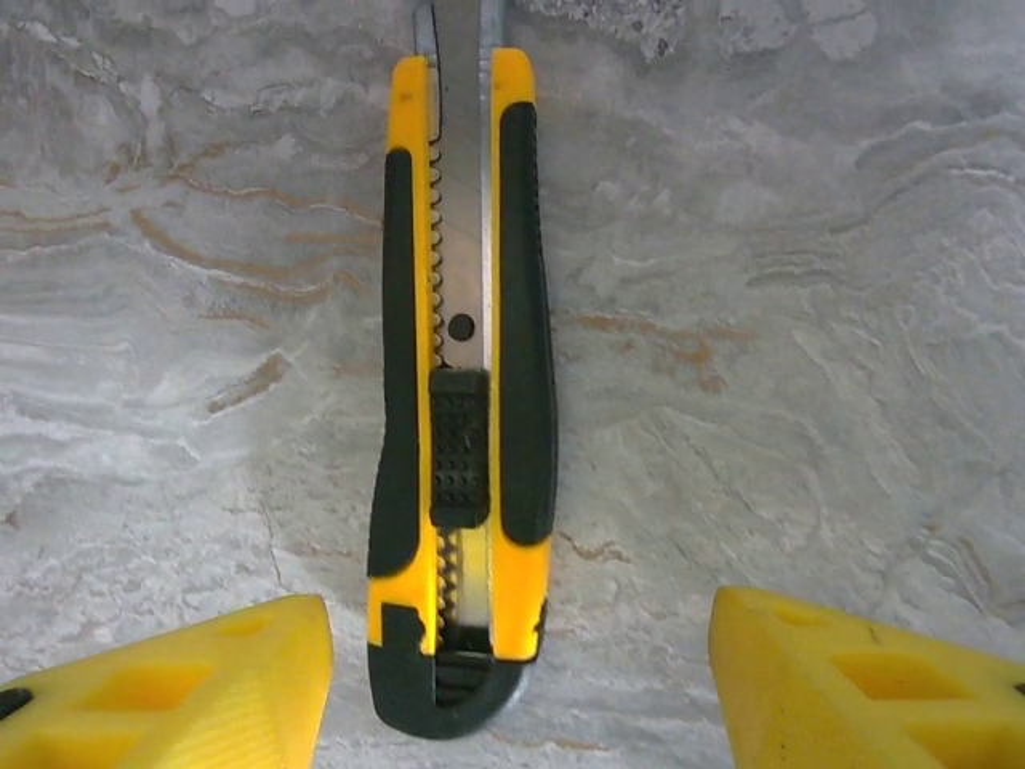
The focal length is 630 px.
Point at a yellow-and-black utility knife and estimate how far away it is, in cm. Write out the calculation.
Pixel: (465, 492)
Opposite edges: (384, 365), (552, 373)
Size in pixels = sqrt((552 - 384)^2 + (373 - 365)^2) = 168 px
True size ≈ 3.5 cm
Distance = focal length * true size / size in pixels = 630 * 3.5 / 168 = 13.1 cm
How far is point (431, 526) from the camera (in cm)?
13.1
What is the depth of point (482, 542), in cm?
13.5
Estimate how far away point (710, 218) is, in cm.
13.0
